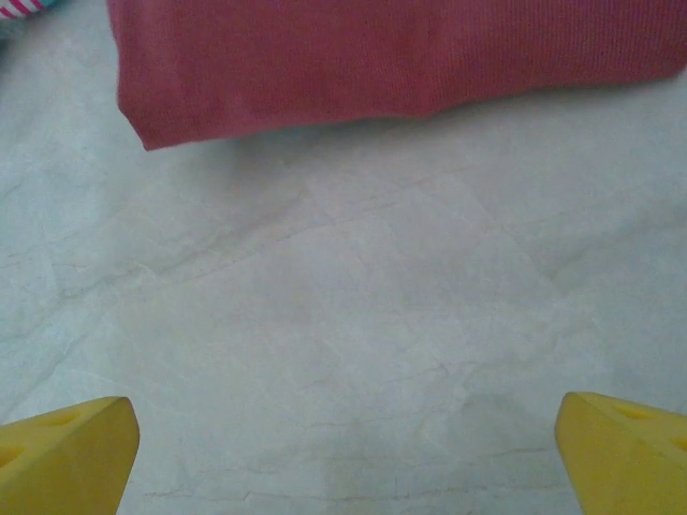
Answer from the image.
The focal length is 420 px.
> Tell me: the point at (217, 462) or the point at (181, 222), which is nearer the camera?
(A) the point at (181, 222)
(B) the point at (217, 462)
B
> For this image, determine the depth of the point at (166, 369).
(A) 4.2 inches
(B) 28.1 inches
(C) 14.9 inches
(D) 7.9 inches
D
> the depth at the point at (113, 449)?
(A) 3.3 inches
(B) 6.1 inches
A
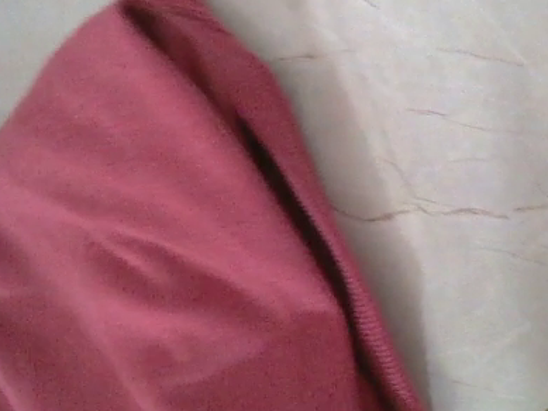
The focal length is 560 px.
> Tell me: the point at (250, 176) or the point at (110, 391), which is nearer the camera?
(A) the point at (250, 176)
(B) the point at (110, 391)
A
> For this image, determine the depth of the point at (324, 61).
(A) 3.3 inches
(B) 6.5 inches
(C) 0.8 inches
(D) 1.6 inches
B
> the depth at the point at (289, 102)?
(A) 1.5 inches
(B) 6.8 inches
(C) 2.4 inches
(D) 4.1 inches
B
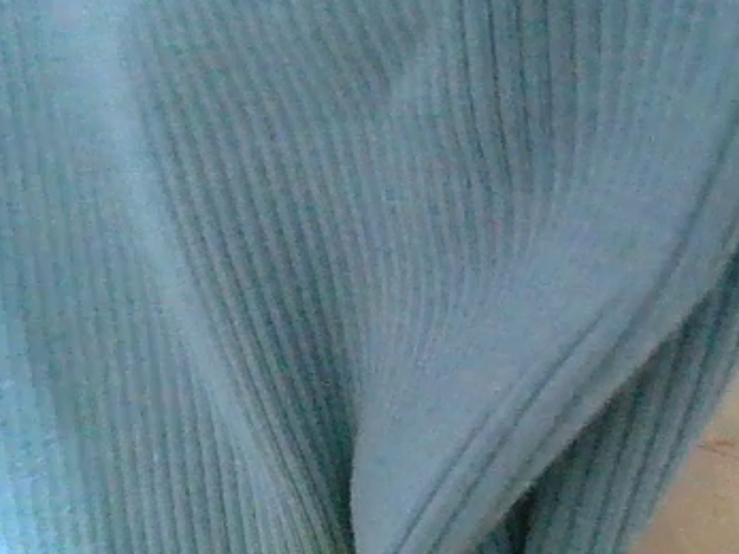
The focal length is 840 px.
> For this image, determine the depth of the point at (450, 101).
(A) 3.3 inches
(B) 1.0 inches
(C) 1.8 inches
A
> the depth at the point at (659, 218)?
(A) 2.8 inches
(B) 1.4 inches
(C) 1.9 inches
(D) 4.0 inches
A
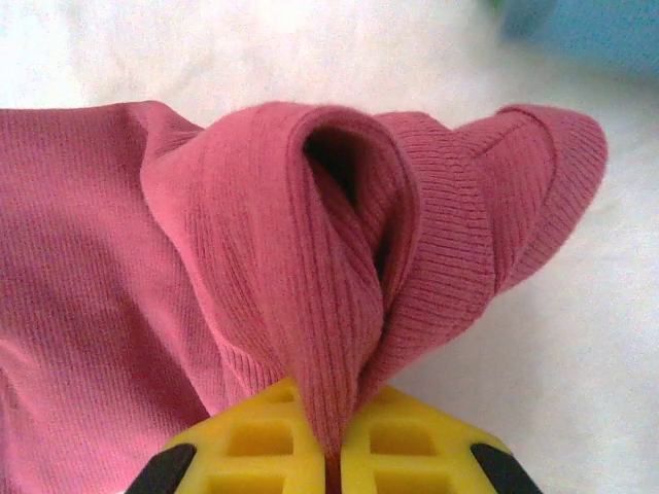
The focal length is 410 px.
> For this image, determine the depth of the point at (58, 334).
(A) 5.5 inches
(B) 2.8 inches
A
> the depth at the point at (106, 81)?
(A) 4.7 inches
(B) 10.2 inches
B
